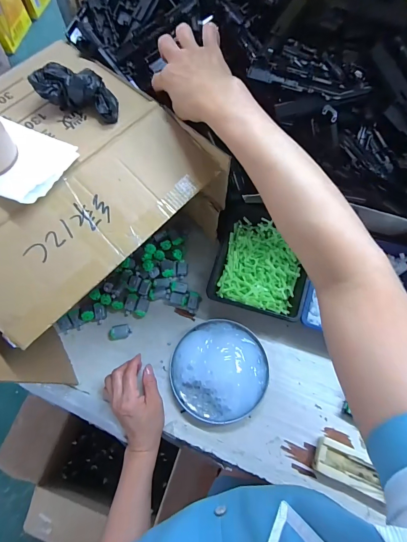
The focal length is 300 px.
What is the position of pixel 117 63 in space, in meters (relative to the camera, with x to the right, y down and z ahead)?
(-0.112, -0.270, 0.392)

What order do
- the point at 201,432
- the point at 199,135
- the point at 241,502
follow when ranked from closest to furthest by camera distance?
1. the point at 241,502
2. the point at 199,135
3. the point at 201,432

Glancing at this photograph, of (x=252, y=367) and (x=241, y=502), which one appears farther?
(x=252, y=367)

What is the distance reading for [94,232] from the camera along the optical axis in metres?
0.323

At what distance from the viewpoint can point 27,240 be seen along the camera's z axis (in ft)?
1.003

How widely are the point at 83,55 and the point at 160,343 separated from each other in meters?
0.420

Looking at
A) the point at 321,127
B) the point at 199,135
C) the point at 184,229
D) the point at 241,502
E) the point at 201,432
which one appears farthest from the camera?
the point at 184,229

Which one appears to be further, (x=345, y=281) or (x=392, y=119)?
(x=392, y=119)

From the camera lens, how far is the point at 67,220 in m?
0.317

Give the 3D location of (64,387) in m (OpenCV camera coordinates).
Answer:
(-0.208, 0.175, 0.453)

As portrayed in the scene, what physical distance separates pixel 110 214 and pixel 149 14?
0.282m

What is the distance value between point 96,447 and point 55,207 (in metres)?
0.811

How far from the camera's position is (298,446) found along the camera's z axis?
42.8cm

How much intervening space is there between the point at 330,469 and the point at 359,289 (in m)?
0.301

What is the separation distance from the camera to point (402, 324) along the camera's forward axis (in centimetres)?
21.4

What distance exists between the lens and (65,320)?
0.488m

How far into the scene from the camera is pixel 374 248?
0.799 ft

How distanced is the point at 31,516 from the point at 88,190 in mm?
837

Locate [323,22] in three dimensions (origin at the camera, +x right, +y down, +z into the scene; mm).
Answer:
(162, -335, 406)

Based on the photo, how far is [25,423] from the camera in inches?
29.28

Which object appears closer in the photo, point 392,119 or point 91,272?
point 91,272

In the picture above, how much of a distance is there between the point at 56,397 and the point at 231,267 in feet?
1.108

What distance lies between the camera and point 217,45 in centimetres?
33.0
